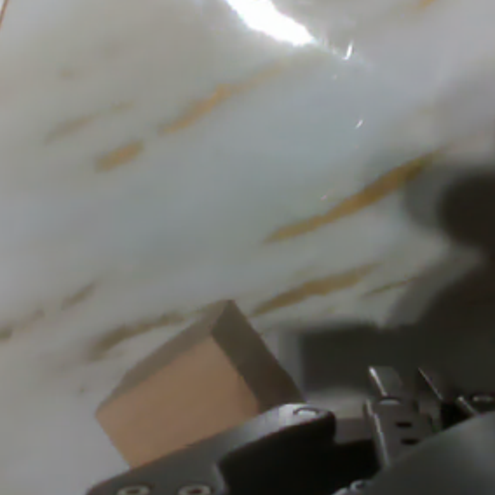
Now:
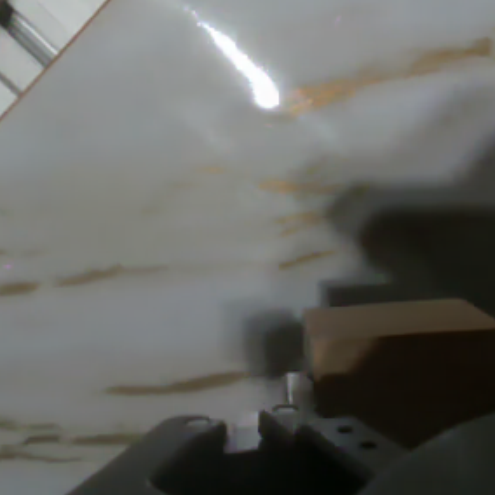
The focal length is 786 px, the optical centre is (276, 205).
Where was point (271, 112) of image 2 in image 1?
out of view
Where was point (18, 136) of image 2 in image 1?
out of view
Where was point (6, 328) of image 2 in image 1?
[119, 208]
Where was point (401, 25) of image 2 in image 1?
out of view
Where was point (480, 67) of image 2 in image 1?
out of view
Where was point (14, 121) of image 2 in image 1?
out of view
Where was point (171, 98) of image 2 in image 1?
out of view
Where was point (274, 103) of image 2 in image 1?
out of view
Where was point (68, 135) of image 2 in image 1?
out of view
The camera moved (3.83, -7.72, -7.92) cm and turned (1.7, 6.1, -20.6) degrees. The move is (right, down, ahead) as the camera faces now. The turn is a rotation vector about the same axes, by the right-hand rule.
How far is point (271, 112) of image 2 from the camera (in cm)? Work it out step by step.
Same point in image 1: out of view, so can't triangulate
Depth ≈ 36.8 cm
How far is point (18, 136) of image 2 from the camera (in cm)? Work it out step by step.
Same point in image 1: out of view, so can't triangulate
Depth ≈ 37.2 cm
